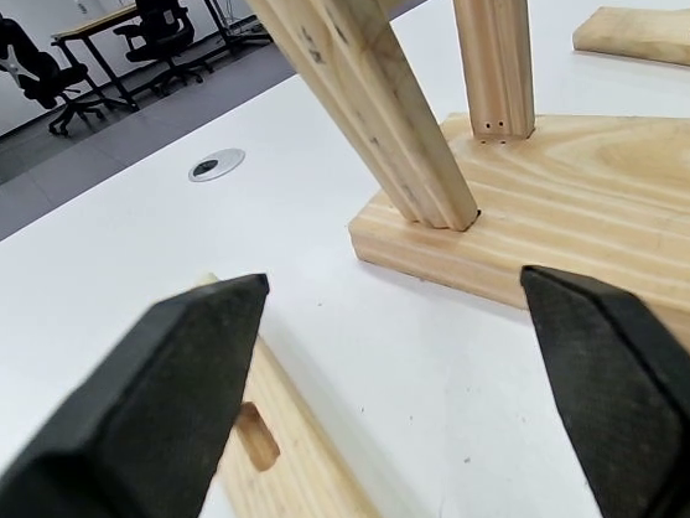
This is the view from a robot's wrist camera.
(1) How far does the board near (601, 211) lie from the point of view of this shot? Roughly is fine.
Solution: roughly 17 centimetres
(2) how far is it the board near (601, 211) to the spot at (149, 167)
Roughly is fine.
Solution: roughly 45 centimetres
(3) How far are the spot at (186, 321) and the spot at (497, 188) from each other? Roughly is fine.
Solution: roughly 18 centimetres
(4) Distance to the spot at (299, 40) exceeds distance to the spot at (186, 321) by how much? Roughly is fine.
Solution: roughly 7 centimetres
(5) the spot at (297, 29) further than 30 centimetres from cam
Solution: no
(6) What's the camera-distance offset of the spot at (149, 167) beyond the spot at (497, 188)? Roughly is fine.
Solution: roughly 24 centimetres
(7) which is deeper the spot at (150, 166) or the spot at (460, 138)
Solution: the spot at (150, 166)
